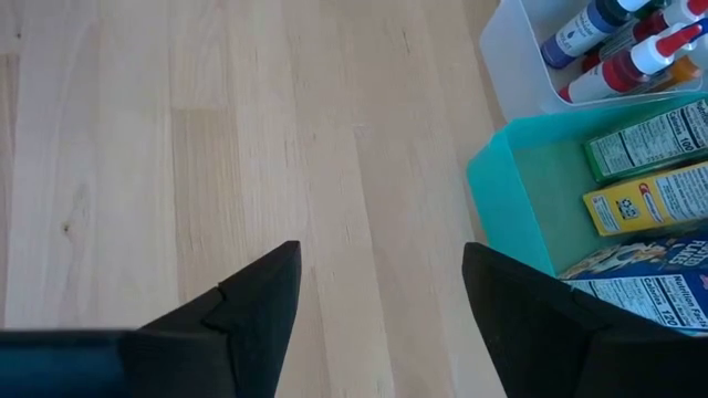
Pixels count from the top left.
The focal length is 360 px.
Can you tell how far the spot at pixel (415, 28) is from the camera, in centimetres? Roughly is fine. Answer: Maybe 35 centimetres.
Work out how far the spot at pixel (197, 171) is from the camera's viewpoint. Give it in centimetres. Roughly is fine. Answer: Looks like 26 centimetres.
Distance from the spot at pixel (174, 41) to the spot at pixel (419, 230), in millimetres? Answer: Around 247 millimetres, point to point.
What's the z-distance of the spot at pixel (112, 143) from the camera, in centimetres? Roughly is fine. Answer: 25 centimetres, roughly.
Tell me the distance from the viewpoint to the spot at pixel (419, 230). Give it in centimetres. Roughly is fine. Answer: Somewhere near 30 centimetres.
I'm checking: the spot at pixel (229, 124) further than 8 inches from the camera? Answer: yes
